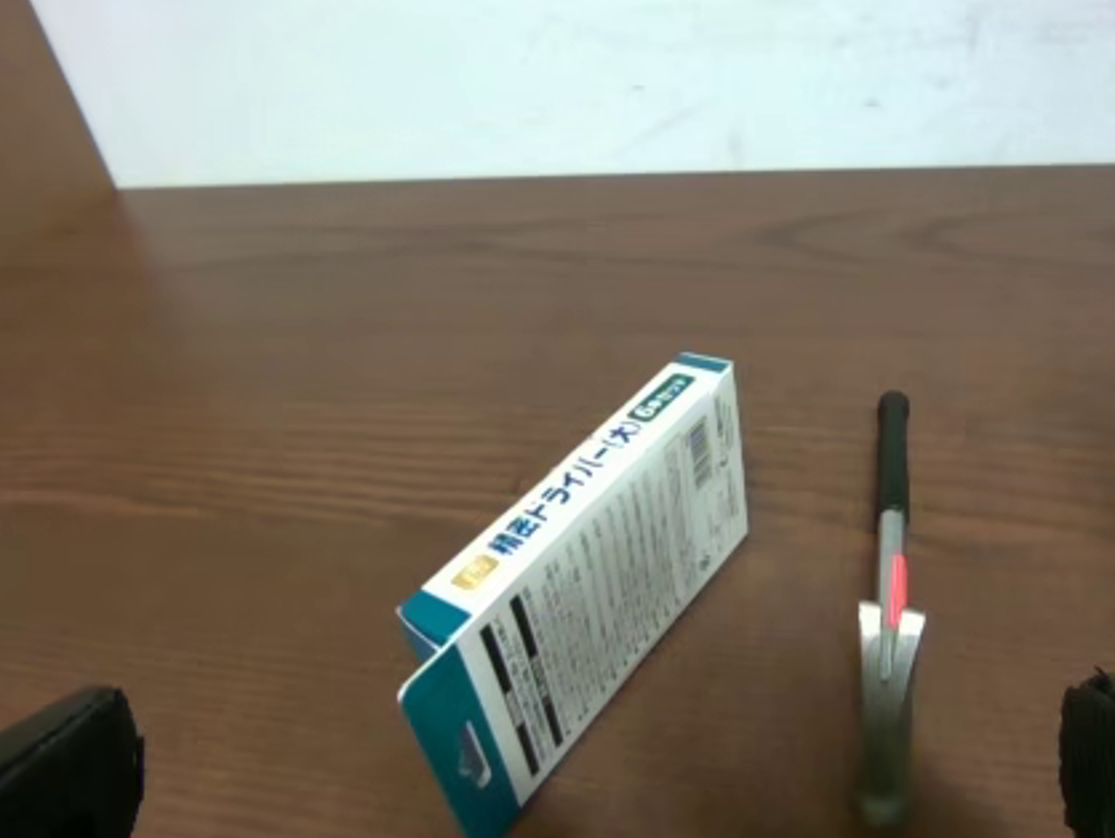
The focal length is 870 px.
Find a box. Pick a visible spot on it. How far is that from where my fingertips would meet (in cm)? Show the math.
Where the fingertips would meet: pixel (622, 724), depth ≈ 9.5 cm
Box: pixel (537, 617), depth ≈ 23.0 cm
Ahead = object depth - fingertip depth = 23.0 - 9.5 = 13.5 cm
Right of the fingertips ≈ -2.4 cm
Down from the fingertips ≈ 1.9 cm
Total distance = sqrt(ahead^2 + right^2 + down^2) = sqrt(13.5^2 + (-2.4)^2 + 1.9^2) = 13.8 cm
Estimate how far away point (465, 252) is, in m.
0.543
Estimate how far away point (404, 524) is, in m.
0.353
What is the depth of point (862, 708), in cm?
23.4
